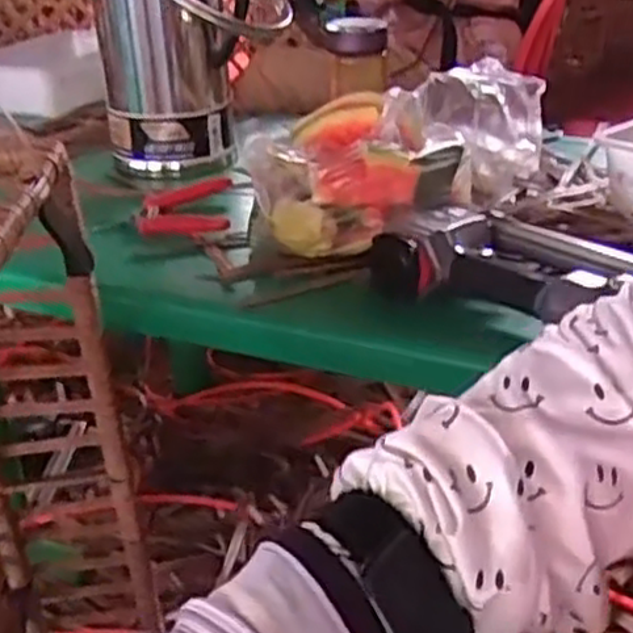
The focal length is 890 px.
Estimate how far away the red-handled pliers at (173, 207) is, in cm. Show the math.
Edges: (141, 206), (236, 187)
Real size across the view: about 10.7 cm
Size in the image = sqrt((236 - 141)^2 + (206 - 187)^2) = 97 px
Depth = focal length * real size / size in the image = 890 * 10.7 / 97 = 98.2 cm
